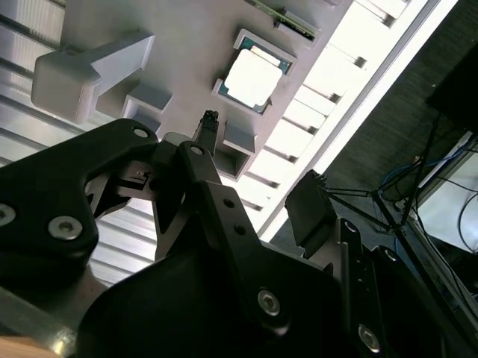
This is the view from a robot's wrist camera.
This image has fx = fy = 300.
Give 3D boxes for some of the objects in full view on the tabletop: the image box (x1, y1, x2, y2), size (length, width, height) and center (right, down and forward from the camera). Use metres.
- gray plastic block: [31, 31, 155, 123], [0.030, 0.029, 0.141], [-0.092, -0.085, 0.210] m
- gray plastic block: [223, 122, 255, 155], [0.033, 0.007, 0.045], [0.001, -0.042, 0.298] m

